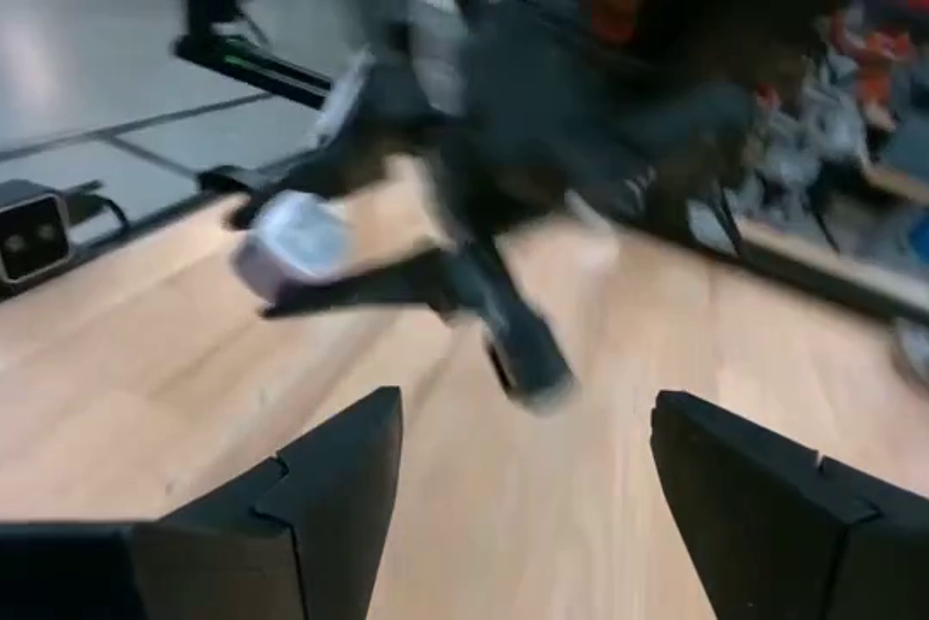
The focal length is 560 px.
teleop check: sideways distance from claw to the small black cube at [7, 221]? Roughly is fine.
From here, 0.26 meters left.
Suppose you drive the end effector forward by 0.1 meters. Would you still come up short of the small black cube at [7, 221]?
yes
